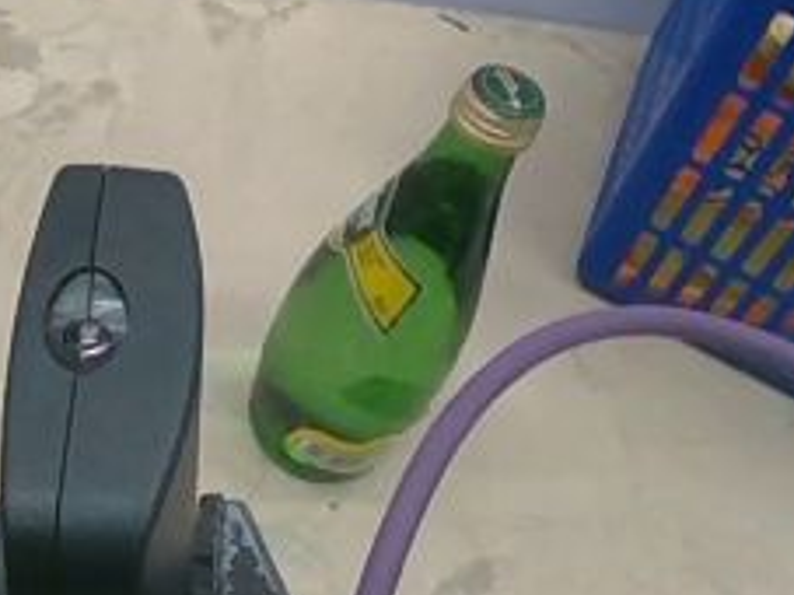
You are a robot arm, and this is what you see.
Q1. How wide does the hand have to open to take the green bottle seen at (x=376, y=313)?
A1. ~56 mm

